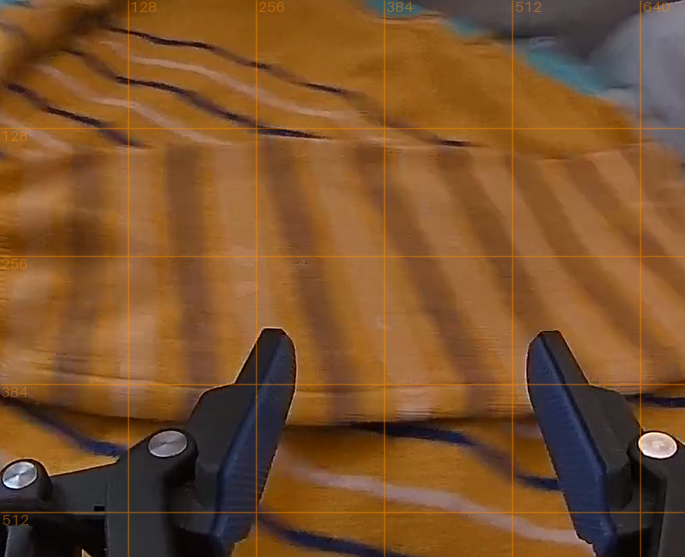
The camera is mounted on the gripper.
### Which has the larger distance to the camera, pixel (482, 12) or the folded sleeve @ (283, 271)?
Probably pixel (482, 12).

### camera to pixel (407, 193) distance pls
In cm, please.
Looks like 22.5 centimeters.

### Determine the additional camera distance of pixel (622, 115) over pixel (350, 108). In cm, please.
Something like 5.4 centimeters.

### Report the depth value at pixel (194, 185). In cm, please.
Roughly 20.4 centimeters from the viewpoint.

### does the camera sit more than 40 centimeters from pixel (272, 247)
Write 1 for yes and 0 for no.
0

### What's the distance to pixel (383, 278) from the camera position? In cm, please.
The camera is 19.1 centimeters from pixel (383, 278).

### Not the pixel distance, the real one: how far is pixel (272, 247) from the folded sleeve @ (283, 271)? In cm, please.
roughly 1.2 centimeters

